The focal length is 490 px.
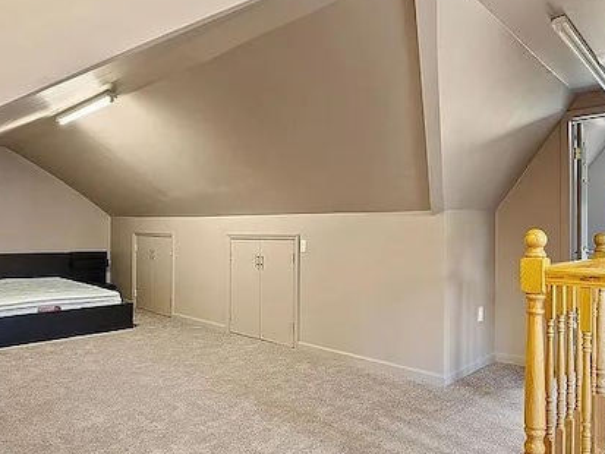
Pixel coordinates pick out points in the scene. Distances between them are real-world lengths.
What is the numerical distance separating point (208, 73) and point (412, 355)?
2601 millimetres

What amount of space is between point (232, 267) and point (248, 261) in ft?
0.95

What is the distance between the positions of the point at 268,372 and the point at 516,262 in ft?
7.77

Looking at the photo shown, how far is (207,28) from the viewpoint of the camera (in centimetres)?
258

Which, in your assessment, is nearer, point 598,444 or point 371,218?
point 598,444

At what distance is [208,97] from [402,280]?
206 centimetres

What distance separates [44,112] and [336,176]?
2287 mm

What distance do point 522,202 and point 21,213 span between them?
6337 mm

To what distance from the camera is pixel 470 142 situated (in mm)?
3357

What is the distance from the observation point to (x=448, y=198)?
3642mm

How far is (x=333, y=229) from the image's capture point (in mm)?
4449

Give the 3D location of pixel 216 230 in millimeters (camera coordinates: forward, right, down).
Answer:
(5736, -965, 40)

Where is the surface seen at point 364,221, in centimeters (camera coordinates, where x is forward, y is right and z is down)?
(421, 54, -5)

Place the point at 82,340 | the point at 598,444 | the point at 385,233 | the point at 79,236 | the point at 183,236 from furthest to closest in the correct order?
the point at 79,236 > the point at 183,236 > the point at 82,340 > the point at 385,233 > the point at 598,444

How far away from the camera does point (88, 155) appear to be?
5890 mm

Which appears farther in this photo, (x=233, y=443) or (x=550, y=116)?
(x=550, y=116)

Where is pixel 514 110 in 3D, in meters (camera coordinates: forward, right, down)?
(3.49, 1.56, -0.86)

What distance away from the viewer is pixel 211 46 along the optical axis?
10.1 feet

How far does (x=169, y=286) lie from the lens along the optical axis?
6.45 metres

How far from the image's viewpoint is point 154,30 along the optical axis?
174 centimetres

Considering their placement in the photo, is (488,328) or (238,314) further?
(238,314)

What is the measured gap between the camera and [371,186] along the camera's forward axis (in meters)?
3.84

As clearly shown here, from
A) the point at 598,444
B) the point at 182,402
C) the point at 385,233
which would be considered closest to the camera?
the point at 598,444
